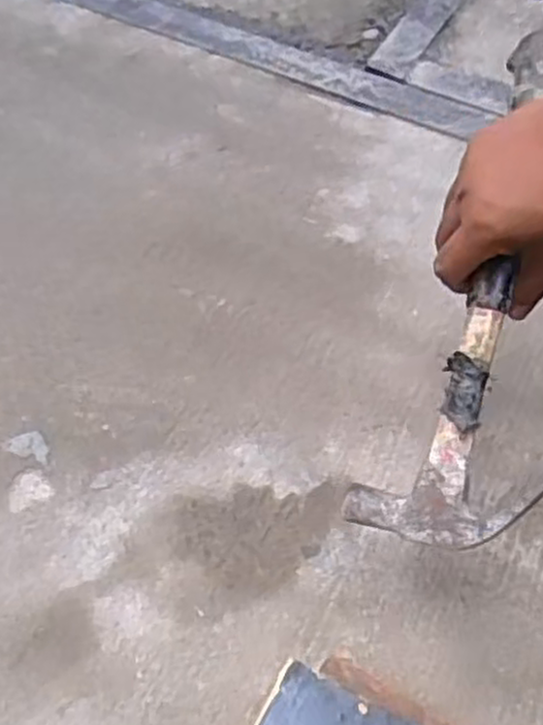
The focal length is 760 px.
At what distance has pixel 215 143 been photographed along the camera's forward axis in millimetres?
859

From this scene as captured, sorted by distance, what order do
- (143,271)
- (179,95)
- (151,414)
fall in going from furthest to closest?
(179,95)
(143,271)
(151,414)

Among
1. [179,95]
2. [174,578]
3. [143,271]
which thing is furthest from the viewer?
[179,95]

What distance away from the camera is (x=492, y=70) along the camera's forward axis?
92.9 centimetres

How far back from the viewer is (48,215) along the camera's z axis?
815 millimetres

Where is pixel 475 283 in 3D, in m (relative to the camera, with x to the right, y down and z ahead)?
(0.135, -0.050, 0.511)

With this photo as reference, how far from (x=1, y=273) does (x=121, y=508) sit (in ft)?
0.944

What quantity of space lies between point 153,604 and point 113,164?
0.499 m

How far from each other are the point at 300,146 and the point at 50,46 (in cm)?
35.6

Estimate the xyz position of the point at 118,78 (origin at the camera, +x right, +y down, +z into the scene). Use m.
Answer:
(-0.181, -0.331, 0.944)

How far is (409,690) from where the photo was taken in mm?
526

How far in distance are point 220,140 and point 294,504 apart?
17.35 inches

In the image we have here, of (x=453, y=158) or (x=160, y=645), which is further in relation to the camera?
(x=453, y=158)

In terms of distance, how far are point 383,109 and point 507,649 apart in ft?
1.987

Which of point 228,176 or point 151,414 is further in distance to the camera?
point 228,176

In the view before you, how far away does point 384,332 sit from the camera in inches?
28.23

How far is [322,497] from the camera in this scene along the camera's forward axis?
615 millimetres

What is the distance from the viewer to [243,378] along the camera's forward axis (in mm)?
694

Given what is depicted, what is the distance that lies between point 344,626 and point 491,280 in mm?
271

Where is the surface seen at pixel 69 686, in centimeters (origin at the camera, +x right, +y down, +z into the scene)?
(-14.8, 23.8, 53.6)

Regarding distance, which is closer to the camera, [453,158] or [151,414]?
[151,414]

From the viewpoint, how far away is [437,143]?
0.852 meters

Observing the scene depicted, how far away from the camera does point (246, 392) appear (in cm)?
68.5
